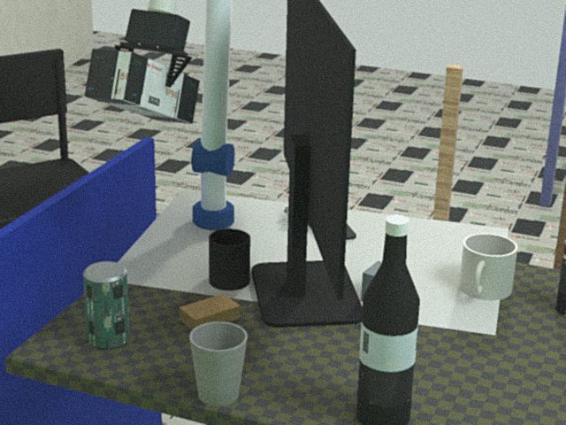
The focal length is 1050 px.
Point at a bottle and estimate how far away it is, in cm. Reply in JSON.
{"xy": [388, 335], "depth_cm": 138.3}
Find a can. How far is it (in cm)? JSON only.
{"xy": [106, 305], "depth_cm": 158.7}
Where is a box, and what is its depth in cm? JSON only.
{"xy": [210, 311], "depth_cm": 169.0}
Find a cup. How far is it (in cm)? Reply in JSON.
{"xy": [218, 364], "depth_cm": 145.1}
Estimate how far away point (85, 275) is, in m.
1.587
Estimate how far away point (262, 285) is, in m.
1.806
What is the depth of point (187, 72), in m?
6.332
